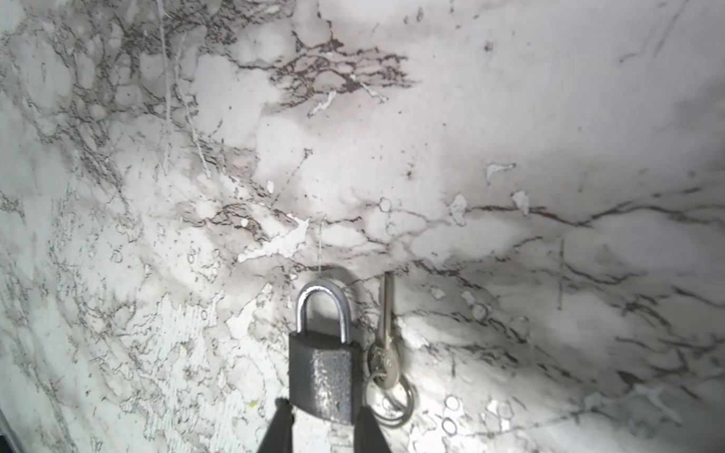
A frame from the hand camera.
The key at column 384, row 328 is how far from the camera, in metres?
0.137 m
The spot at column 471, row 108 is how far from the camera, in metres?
0.121 m
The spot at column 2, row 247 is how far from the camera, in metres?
0.345 m
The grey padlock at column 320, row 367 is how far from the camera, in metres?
0.138 m
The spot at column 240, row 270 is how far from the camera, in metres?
0.174 m
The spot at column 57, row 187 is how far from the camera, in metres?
0.275 m
